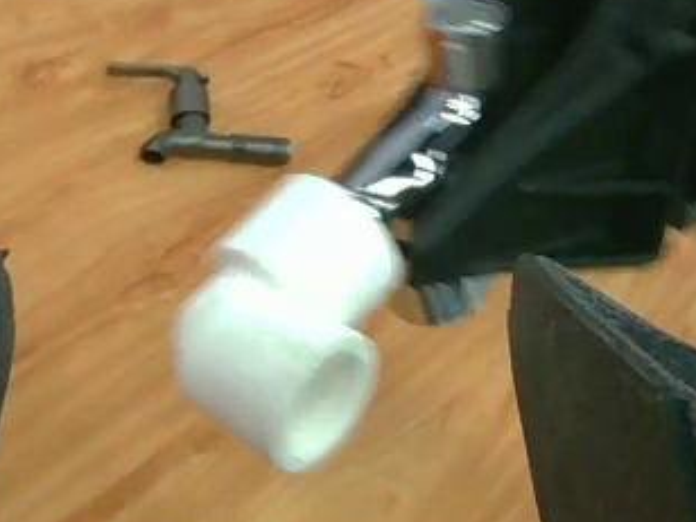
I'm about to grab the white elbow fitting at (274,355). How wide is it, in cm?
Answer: 5 cm
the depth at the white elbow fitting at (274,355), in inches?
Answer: 8 in
